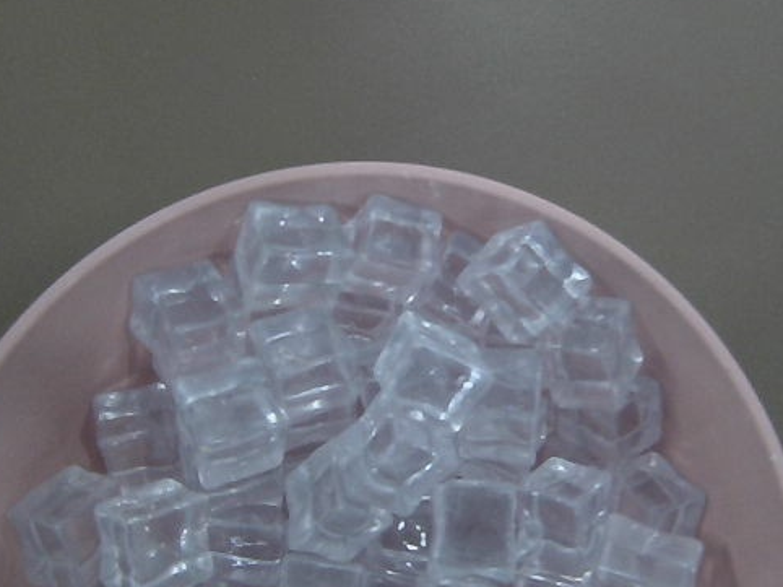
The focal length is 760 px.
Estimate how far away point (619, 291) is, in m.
0.193
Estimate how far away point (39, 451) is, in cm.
19.5
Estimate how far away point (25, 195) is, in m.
0.281
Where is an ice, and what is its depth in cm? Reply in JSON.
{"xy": [155, 553], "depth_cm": 19.1}
